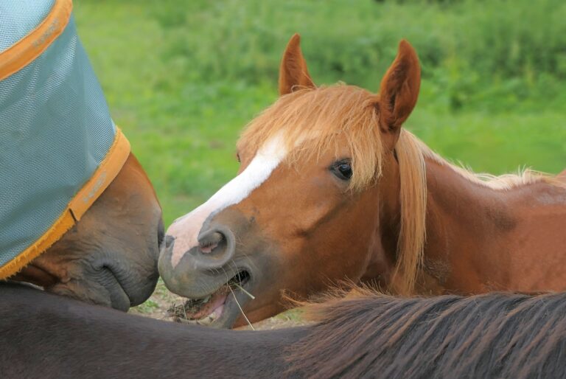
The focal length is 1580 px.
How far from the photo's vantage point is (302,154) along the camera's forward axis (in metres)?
5.52

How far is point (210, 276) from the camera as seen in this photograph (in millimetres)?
5133

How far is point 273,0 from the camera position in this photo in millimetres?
23234

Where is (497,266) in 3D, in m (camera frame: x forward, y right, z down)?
(6.25, 0.85, 0.31)

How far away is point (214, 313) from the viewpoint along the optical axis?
5.30 meters

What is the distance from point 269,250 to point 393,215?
0.75 m

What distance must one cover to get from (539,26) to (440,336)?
630 inches

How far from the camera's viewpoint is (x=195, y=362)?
3652 mm

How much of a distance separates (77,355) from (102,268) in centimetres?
166

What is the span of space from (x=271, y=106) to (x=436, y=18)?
16740mm

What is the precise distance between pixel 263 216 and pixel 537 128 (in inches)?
449

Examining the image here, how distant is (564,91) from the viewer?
1820cm

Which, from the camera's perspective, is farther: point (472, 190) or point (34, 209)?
point (472, 190)

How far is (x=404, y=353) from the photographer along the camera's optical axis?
350 centimetres

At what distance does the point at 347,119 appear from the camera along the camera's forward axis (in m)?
5.68

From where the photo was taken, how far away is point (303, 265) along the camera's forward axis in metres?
5.55

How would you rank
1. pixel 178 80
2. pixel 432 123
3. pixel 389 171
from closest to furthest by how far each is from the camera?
pixel 389 171 → pixel 432 123 → pixel 178 80

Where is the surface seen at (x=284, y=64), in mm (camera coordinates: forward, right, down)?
(6516, 8, -516)

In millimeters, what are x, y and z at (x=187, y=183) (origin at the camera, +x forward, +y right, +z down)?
(14273, -864, -57)

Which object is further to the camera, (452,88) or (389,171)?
(452,88)

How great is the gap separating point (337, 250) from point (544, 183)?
154cm

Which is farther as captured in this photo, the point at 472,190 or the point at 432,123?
the point at 432,123

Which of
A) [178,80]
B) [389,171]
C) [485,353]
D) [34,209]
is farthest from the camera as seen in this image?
[178,80]
